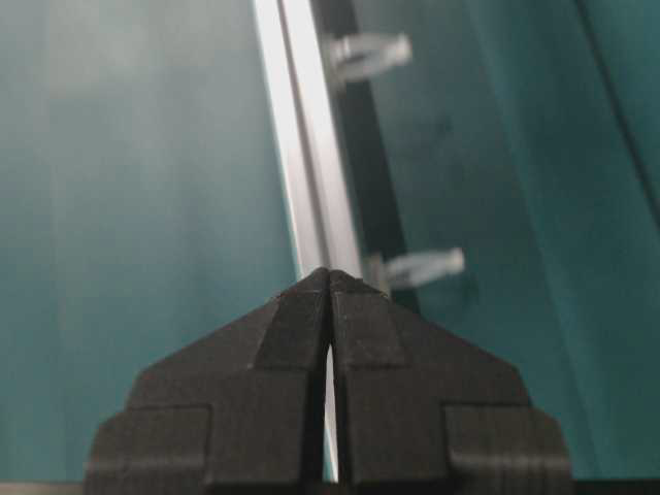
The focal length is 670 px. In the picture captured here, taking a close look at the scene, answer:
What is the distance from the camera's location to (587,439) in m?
0.320

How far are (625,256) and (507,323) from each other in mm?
68

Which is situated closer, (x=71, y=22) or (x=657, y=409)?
(x=657, y=409)

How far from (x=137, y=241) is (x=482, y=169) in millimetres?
200

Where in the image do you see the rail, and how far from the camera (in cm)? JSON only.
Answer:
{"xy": [304, 133], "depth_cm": 36.2}

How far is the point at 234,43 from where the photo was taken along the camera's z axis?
16.34 inches

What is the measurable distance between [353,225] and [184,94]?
0.510 ft

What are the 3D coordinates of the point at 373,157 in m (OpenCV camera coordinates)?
(0.027, -0.057, 0.380)

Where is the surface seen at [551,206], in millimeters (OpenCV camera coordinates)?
(119, -27, 355)

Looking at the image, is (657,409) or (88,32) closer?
(657,409)

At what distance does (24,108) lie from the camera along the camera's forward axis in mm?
430

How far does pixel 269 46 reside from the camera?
38.7 cm

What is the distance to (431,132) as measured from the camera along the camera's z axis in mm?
377

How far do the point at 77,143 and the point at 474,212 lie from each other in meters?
0.245

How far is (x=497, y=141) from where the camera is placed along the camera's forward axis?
1.211ft

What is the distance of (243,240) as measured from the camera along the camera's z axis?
1.247 feet

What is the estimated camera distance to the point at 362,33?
40.2 cm
